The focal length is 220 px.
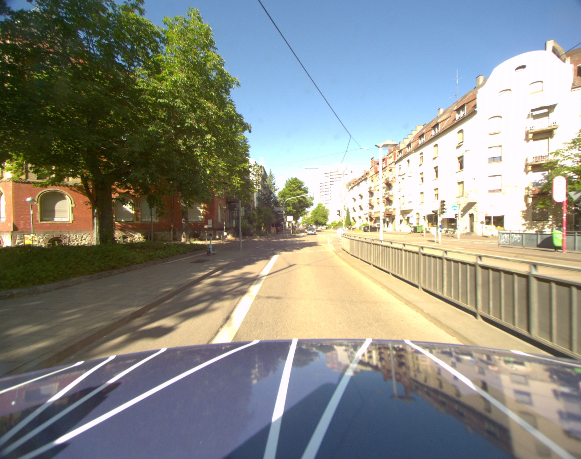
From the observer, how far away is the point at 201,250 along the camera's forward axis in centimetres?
1345

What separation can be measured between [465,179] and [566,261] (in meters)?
24.7

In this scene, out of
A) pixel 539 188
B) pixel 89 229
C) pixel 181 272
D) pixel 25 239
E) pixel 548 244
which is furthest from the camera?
pixel 539 188

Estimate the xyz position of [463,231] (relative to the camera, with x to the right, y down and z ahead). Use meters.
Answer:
(22.88, 0.20, 28.35)

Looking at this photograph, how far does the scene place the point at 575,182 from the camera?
21.6 m

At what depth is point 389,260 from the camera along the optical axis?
581 centimetres

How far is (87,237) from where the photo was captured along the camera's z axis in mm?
19798

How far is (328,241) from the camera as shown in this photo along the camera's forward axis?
70.2 ft

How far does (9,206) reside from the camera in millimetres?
17184

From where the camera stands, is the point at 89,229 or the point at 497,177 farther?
the point at 497,177

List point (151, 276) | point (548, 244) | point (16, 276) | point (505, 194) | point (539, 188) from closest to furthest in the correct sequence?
point (16, 276) < point (151, 276) < point (548, 244) < point (539, 188) < point (505, 194)

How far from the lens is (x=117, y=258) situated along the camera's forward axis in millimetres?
7203

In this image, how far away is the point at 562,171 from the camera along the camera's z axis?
1930 cm

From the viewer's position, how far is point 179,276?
743cm

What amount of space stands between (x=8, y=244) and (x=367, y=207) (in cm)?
6734

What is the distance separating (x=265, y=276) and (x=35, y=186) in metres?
22.4

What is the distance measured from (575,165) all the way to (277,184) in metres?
38.8

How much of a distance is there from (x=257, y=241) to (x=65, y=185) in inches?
644

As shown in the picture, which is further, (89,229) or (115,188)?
(89,229)

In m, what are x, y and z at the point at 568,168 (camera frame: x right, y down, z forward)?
(24.98, -5.50, 19.03)

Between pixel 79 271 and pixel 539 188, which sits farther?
pixel 539 188

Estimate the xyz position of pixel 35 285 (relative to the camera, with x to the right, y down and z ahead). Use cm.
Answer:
(-566, 124, 499)

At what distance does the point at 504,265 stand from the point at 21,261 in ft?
52.0
